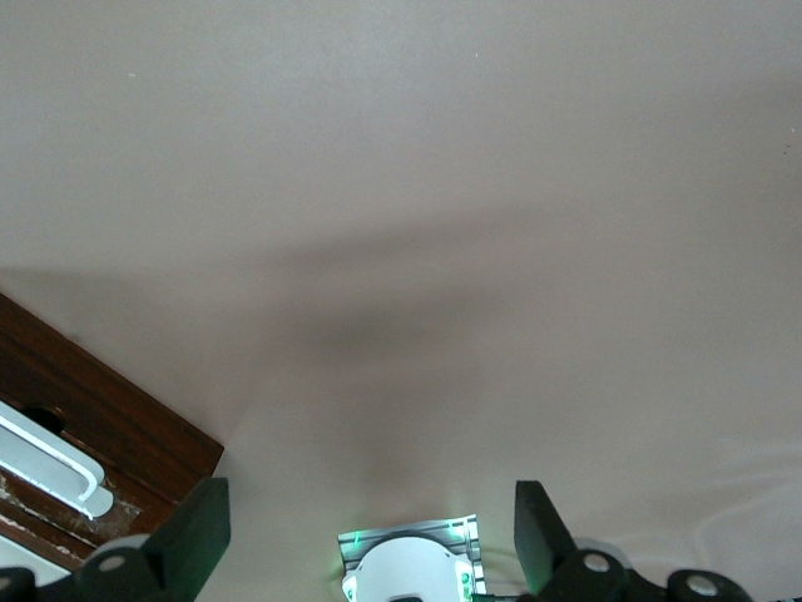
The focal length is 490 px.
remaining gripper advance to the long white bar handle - 25.5 cm
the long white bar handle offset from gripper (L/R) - left 29.9 cm
